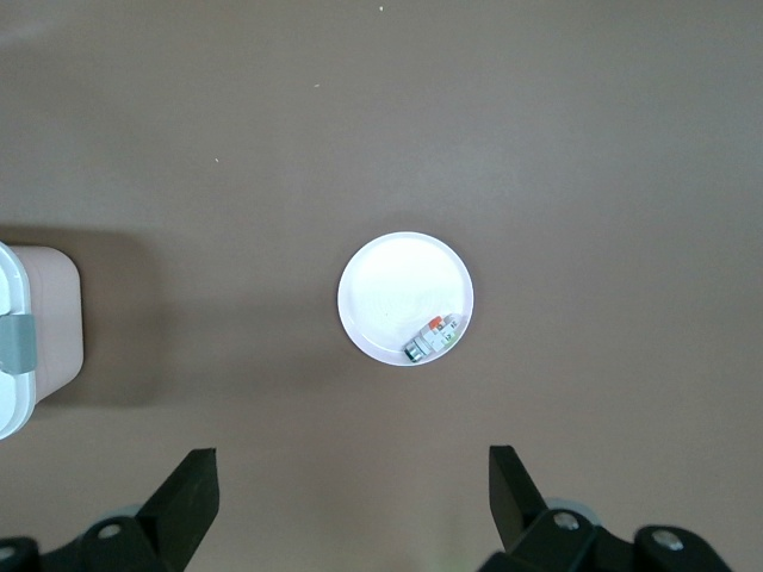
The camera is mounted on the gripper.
The distance between the lens and the pink plate is 64 centimetres.
The estimated width of the pink plate is 18 centimetres.
